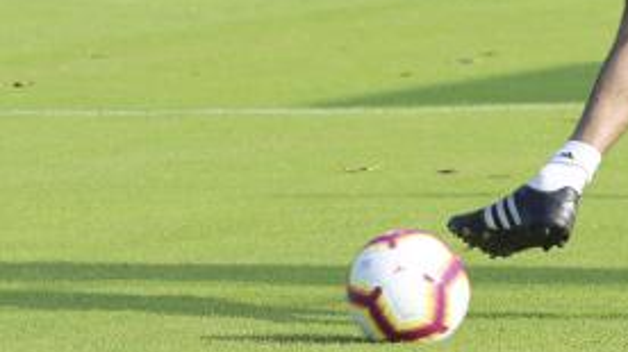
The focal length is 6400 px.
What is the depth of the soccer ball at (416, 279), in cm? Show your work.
Opposite edges: (344, 285), (471, 285)
Physical span ≈ 27.9 cm
Span in pixels = 471 - 344 = 127 px
Depth = focal length × physical span / span in pixels = 6400 × 27.9 / 127 = 1406.0 cm
